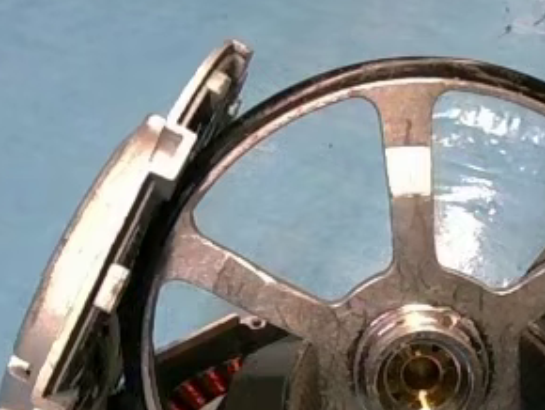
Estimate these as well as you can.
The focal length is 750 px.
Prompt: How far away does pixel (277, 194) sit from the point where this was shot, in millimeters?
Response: 265 millimeters

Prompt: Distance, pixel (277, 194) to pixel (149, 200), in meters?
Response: 0.170 meters

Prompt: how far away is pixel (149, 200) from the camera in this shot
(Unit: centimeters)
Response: 9.6 centimeters

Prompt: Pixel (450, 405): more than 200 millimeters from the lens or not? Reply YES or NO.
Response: NO

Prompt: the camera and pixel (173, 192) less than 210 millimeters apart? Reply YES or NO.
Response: YES

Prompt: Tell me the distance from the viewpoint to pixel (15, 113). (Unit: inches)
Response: 11.7 inches

